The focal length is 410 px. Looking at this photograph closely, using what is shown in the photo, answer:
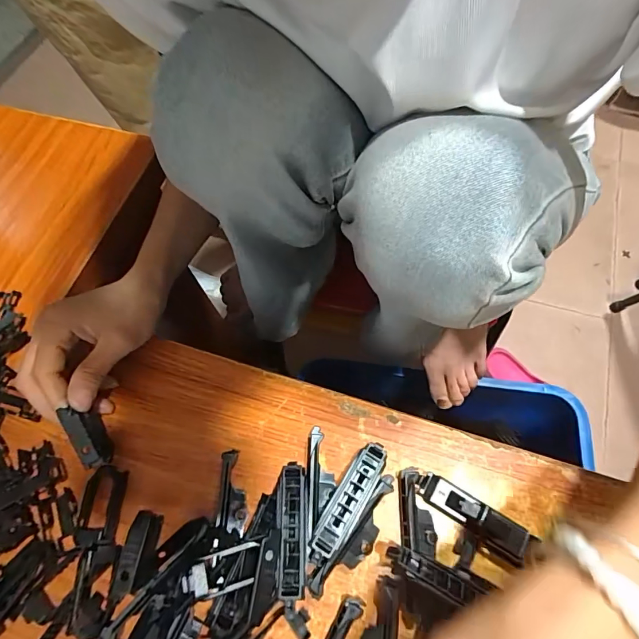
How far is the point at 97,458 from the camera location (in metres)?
0.28

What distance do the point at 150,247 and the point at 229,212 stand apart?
120mm

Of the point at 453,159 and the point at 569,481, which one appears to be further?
the point at 569,481

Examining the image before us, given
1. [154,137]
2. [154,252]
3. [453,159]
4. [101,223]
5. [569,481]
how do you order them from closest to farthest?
[453,159] → [154,137] → [569,481] → [154,252] → [101,223]

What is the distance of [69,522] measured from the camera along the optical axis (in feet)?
0.92

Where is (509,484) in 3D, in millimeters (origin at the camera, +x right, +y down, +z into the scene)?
(127, 110, 277)

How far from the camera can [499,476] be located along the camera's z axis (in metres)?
0.28

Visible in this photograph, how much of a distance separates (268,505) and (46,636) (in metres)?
0.15

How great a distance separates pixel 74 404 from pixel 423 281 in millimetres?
232

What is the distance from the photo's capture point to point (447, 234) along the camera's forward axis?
7.65 inches

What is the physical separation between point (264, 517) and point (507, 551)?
0.502 feet

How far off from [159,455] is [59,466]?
68 millimetres

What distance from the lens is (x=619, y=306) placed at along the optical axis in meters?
0.91

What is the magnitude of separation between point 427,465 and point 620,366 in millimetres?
841

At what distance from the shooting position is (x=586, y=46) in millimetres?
184

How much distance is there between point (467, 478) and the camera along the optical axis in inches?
10.93

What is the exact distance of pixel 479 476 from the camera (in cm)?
27.9

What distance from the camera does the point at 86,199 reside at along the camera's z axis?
1.309ft

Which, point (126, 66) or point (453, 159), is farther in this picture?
point (126, 66)

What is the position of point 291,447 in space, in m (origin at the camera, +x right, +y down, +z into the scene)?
(-0.020, 0.091, 0.295)

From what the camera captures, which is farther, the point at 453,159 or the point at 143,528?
the point at 143,528

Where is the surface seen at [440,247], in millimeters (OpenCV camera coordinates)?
(57, -34, 197)

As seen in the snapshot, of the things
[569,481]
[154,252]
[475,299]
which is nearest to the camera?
[475,299]
